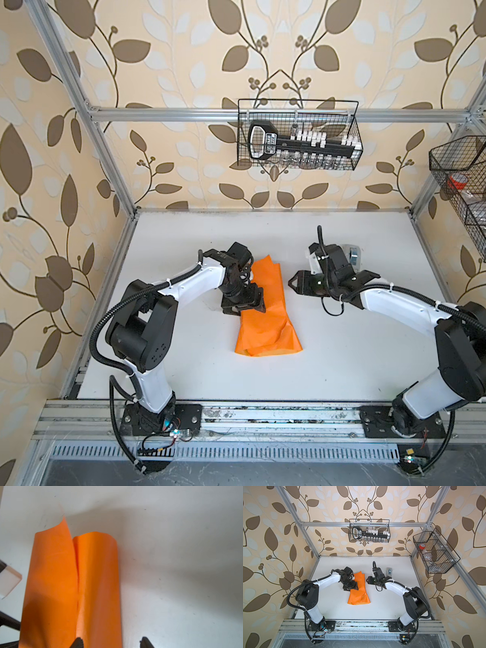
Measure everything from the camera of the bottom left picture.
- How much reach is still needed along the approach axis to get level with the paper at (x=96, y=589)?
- Approximately 6.5 cm.
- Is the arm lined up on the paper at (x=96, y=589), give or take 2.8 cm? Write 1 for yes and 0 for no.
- 1
